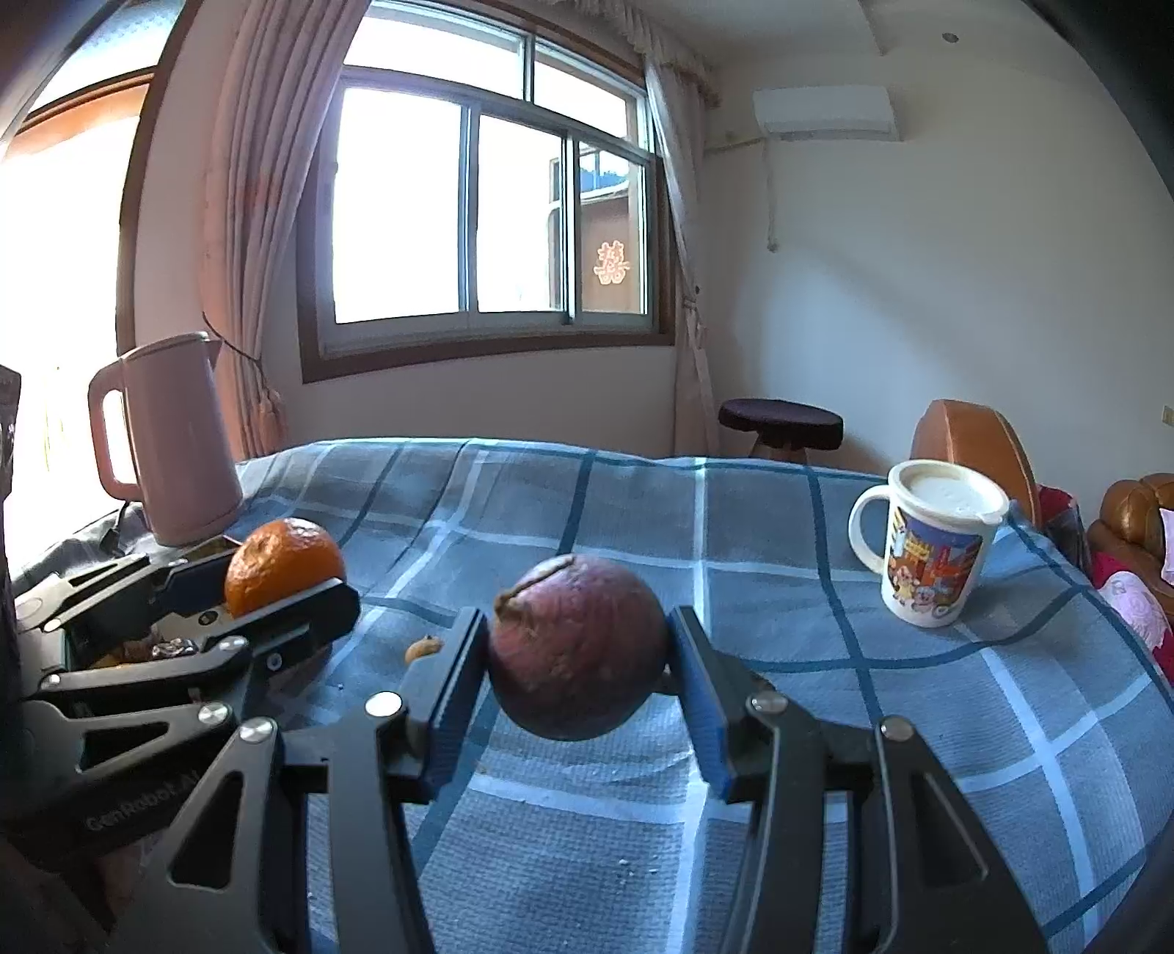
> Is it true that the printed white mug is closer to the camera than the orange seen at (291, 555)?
no
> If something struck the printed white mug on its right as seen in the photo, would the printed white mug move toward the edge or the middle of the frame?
the middle
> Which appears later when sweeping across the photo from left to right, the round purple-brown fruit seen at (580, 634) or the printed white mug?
the printed white mug
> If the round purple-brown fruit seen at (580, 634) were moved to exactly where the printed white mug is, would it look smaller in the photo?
yes
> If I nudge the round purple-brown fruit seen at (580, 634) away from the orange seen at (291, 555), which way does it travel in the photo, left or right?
right
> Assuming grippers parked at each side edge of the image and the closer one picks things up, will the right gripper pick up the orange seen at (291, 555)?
no
